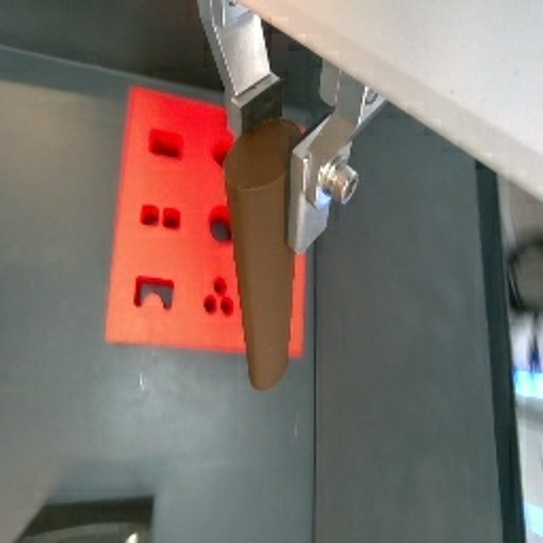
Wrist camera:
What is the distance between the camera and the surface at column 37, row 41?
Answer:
Close to 40.8 cm.
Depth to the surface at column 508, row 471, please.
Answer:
About 33.7 cm from the camera.
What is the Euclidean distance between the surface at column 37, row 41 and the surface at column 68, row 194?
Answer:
About 14.8 cm.
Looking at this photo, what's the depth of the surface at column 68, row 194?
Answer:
Close to 40.9 cm.
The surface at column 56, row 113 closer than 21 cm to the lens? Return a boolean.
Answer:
False
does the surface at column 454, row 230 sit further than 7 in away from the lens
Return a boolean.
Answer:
True
